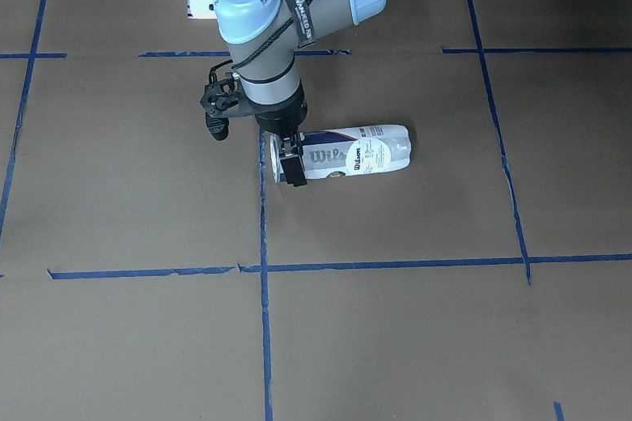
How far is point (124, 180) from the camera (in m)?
0.88
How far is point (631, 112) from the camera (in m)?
0.98
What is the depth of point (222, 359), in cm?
77.8
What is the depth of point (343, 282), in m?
0.83
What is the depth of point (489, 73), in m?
1.00
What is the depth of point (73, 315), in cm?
79.5
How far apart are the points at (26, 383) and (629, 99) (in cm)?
107.8
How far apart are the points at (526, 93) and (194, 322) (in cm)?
68.3
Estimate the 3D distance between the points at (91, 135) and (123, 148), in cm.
5.9
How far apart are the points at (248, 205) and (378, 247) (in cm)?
21.2
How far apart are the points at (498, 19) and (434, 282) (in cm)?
54.4
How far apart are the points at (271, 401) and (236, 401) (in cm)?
4.7
